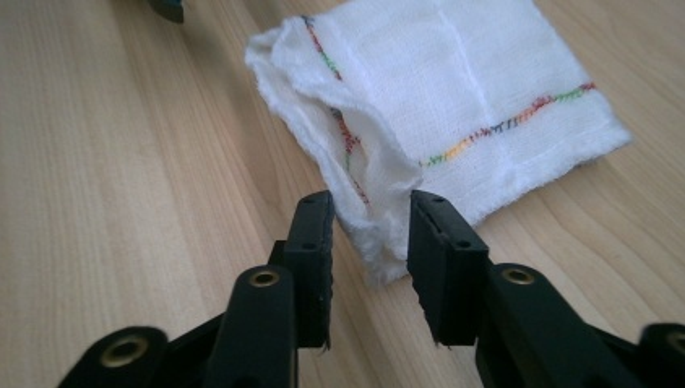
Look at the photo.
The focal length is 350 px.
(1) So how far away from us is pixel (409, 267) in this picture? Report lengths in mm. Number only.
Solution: 97
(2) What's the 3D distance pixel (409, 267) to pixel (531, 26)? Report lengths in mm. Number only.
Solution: 132
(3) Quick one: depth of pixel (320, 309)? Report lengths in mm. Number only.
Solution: 75
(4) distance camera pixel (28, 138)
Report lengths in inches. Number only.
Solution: 6.4
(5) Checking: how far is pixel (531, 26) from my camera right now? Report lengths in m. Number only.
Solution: 0.159
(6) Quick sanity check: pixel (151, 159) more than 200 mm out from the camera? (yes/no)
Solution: No.
